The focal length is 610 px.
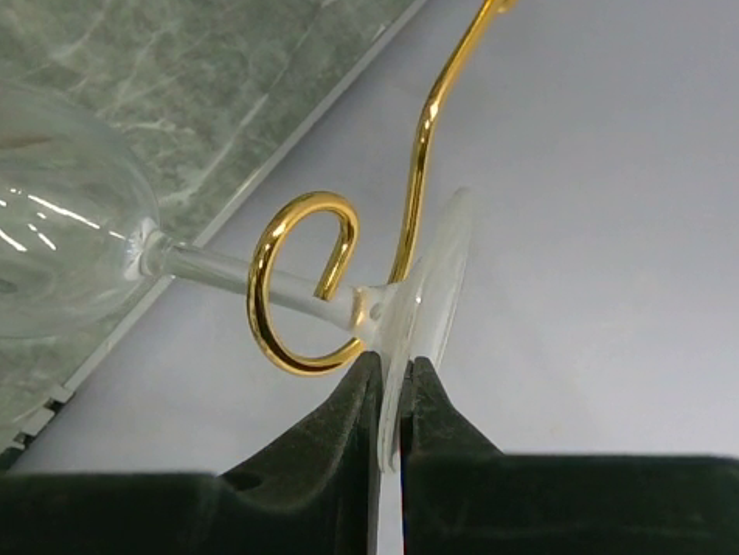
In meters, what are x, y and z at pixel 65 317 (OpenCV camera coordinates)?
(-0.083, 0.011, 0.175)

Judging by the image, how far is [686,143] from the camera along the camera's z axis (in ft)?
1.393

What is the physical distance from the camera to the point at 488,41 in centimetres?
54.4

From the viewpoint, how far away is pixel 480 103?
509mm

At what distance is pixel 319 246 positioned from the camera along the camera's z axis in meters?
0.483

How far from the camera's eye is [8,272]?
16.1 cm

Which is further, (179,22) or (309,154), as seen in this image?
(309,154)

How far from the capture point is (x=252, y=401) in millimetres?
437

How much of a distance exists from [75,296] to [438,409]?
0.113 metres

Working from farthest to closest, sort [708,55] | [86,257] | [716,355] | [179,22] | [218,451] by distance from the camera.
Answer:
[708,55] > [218,451] > [179,22] > [716,355] > [86,257]

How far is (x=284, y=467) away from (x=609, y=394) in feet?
1.040

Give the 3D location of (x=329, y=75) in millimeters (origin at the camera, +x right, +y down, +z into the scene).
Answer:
(-31, -163, 502)

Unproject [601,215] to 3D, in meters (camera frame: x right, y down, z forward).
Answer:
(0.164, -0.044, 0.419)

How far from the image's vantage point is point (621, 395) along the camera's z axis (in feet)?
1.161

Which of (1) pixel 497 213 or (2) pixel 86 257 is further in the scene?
(1) pixel 497 213

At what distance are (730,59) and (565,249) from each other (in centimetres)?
20.9

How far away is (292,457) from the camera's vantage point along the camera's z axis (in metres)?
0.088

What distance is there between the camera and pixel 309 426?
10.2cm

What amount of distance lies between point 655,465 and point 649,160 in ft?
1.470

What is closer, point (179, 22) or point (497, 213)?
point (179, 22)

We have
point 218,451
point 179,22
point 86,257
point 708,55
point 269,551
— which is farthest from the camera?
point 708,55

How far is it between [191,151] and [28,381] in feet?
0.621

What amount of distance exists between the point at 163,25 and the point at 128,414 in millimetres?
274
